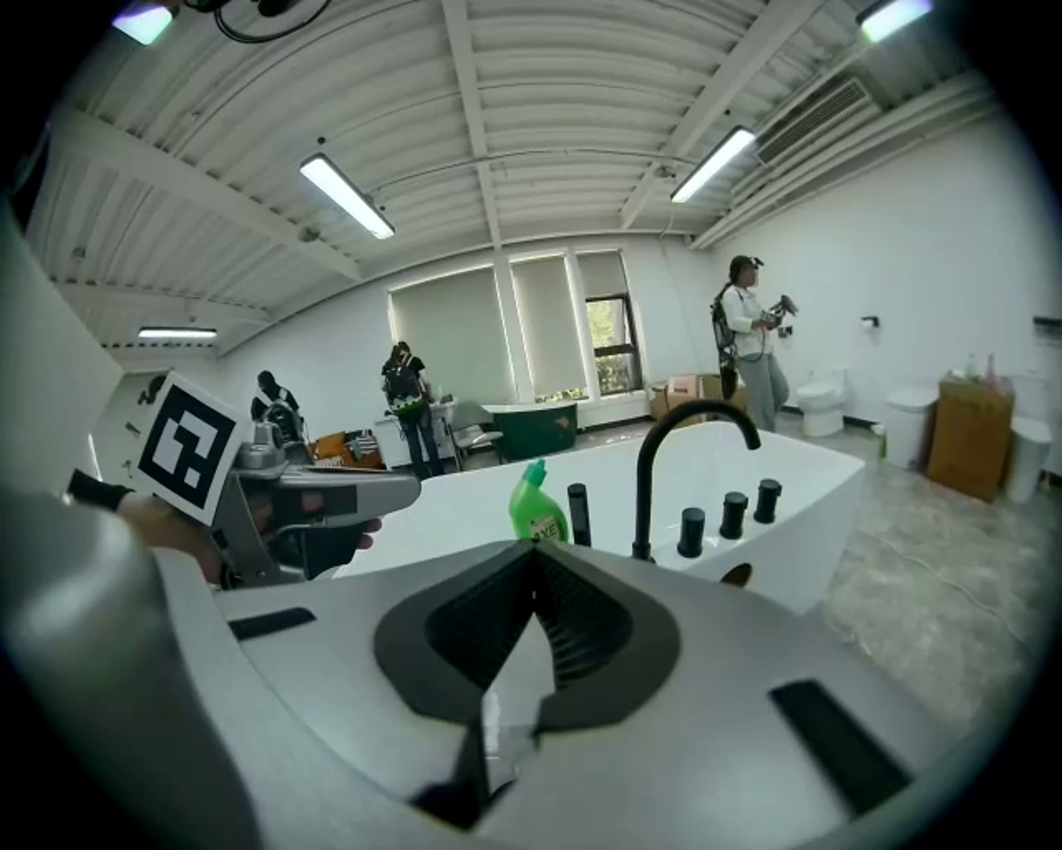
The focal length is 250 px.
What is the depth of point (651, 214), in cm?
263.1
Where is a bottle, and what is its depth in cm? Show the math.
Pixel: (533, 505)
Edges: (512, 518), (555, 500)
Span in pixels = sqrt((555 - 512)**2 + (518 - 500)**2) = 47 px
Actual span ~ 6.5 cm
Depth = focal length * actual span / span in pixels = 250 * 6.5 / 47 = 34.6 cm
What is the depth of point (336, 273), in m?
2.530
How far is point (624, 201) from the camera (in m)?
2.381
